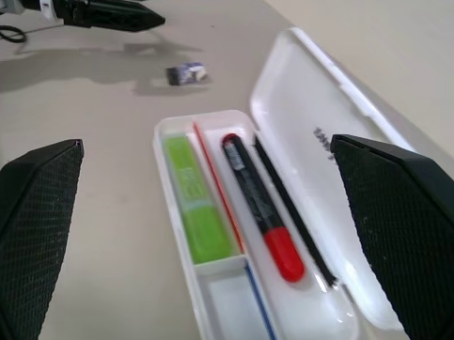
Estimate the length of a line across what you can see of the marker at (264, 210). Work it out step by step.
Physical size: about 12.3 cm
Edge pixels: (229, 134), (297, 281)
Size in the image = sqrt((297 - 229)^2 + (281 - 134)^2) = 162 px
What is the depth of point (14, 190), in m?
0.07
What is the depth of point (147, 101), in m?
0.37
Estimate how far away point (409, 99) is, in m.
0.39
